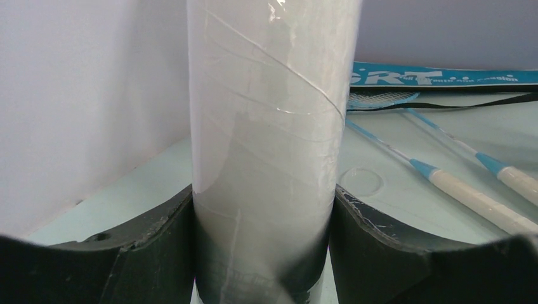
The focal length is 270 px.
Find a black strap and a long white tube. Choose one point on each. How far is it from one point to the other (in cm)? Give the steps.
Black strap: at (404, 106), depth: about 58.9 cm
Long white tube: at (271, 47), depth: about 7.7 cm
Offset across the image: about 29.8 cm
Depth offset = 58.9 - 7.7 = 51.2 cm
Distance = sqrt(offset across the image^2 + depth offset^2) = sqrt(29.8^2 + 51.2^2) = 59.2 cm
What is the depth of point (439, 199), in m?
0.39
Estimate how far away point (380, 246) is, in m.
0.07
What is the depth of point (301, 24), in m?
0.08
